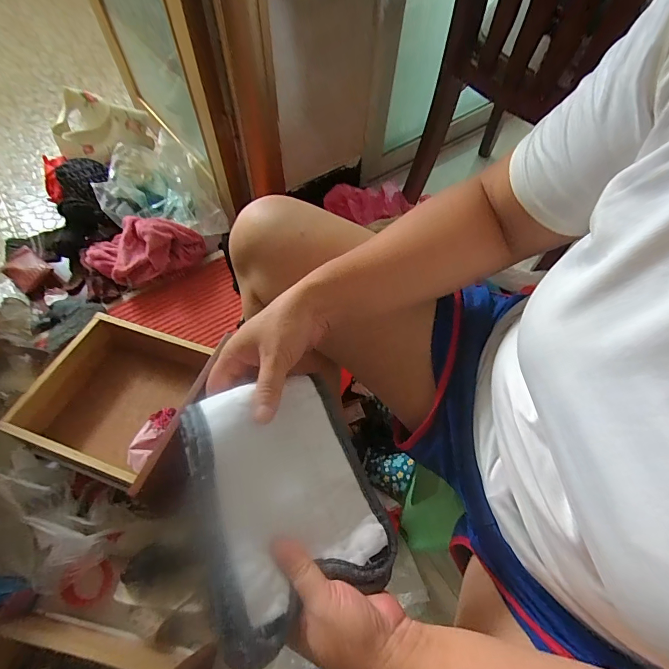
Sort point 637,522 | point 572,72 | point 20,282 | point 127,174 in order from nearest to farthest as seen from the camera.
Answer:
1. point 637,522
2. point 572,72
3. point 20,282
4. point 127,174

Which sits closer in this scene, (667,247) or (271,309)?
(667,247)

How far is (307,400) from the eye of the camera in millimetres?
328

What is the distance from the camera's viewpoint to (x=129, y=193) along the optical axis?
0.980 metres

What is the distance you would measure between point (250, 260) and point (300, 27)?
48.4 centimetres

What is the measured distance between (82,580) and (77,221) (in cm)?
81.4

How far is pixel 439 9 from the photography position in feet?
2.756

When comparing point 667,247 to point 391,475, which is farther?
point 391,475

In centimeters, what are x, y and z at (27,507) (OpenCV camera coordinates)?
(-51.1, 28.8, 59.6)

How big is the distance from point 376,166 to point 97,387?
34.23 inches

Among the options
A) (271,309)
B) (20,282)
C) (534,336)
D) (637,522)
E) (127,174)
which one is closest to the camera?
(637,522)

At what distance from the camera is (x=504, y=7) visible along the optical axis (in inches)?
24.25

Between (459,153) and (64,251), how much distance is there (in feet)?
3.809

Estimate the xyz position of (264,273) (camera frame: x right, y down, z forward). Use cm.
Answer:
(-7.9, -6.5, 42.5)

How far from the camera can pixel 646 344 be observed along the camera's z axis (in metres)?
0.175

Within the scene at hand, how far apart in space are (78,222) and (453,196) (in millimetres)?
980

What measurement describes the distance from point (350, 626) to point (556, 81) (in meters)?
0.761

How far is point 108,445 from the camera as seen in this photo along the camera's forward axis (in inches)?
26.88

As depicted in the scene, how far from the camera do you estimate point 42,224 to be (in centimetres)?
104.1

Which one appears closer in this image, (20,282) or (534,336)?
(534,336)

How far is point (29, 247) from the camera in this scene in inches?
37.84

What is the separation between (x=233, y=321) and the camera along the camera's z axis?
87.2 cm

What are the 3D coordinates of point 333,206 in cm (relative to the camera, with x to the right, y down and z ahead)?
(-0.4, -27.9, 86.4)
